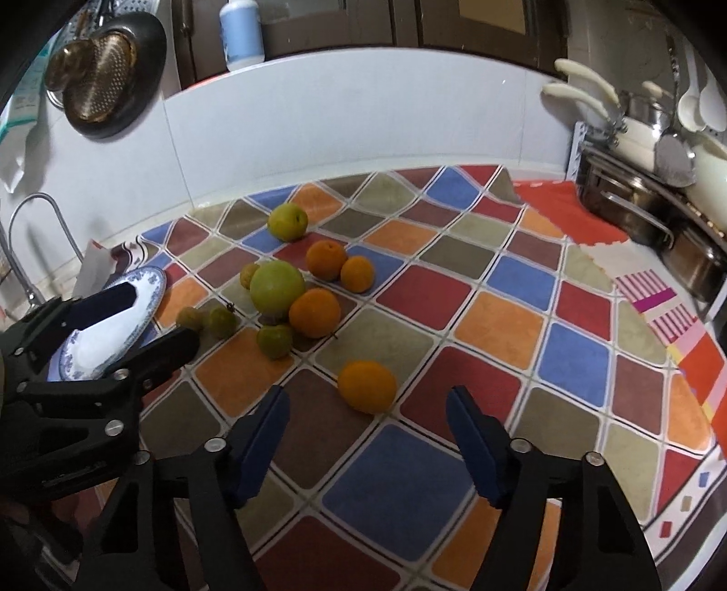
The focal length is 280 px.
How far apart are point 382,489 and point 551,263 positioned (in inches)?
11.44

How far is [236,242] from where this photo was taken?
35.3 centimetres

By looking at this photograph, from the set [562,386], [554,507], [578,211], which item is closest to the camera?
[554,507]

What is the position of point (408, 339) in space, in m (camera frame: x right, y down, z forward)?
(0.032, 0.020, 0.215)

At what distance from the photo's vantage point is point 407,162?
392mm

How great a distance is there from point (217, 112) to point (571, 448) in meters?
0.539

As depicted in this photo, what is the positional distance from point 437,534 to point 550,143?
0.611 metres

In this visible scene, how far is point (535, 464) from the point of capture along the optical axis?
0.201ft

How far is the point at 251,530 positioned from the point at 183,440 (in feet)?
0.282

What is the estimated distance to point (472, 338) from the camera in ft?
0.689

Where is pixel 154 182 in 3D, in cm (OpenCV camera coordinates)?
(-34.9, -21.5, 32.4)

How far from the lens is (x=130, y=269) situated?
0.354 metres

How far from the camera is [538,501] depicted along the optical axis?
4.9 cm

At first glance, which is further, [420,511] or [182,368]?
[182,368]

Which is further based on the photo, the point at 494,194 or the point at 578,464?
the point at 494,194

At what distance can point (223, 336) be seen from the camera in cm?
22.4

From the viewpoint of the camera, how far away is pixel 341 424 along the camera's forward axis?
0.170 metres

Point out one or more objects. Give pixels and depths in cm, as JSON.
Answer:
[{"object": "orange fruit", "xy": [313, 312], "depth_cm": 20.2}, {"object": "lone orange", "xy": [366, 386], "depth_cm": 16.3}, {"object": "yellow-green fruit", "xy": [287, 222], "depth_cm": 31.0}]
